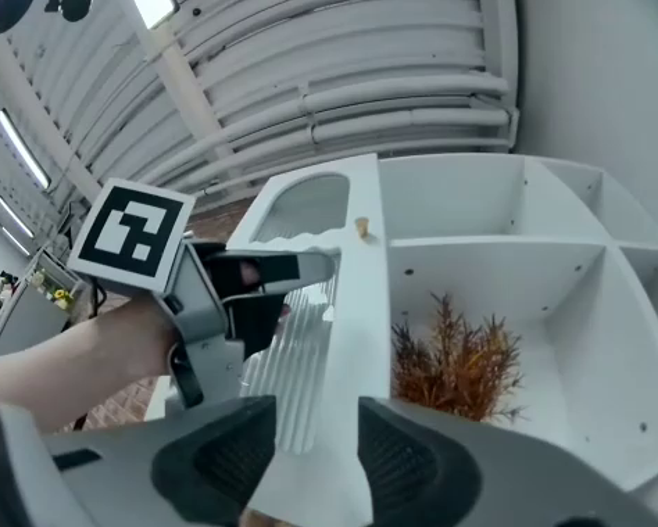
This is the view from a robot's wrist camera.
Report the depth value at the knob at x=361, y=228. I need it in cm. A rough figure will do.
It's roughly 29 centimeters from the lens.

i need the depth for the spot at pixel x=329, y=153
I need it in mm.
Somewhere near 1102 millimeters.

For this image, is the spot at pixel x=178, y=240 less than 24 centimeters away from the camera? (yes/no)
Yes.

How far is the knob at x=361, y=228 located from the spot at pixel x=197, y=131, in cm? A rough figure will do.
That's roughly 155 centimeters.

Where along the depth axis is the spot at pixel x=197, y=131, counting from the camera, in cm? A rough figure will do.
Close to 117 centimeters.

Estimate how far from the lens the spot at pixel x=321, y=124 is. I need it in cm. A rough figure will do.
It's roughly 105 centimeters from the lens.

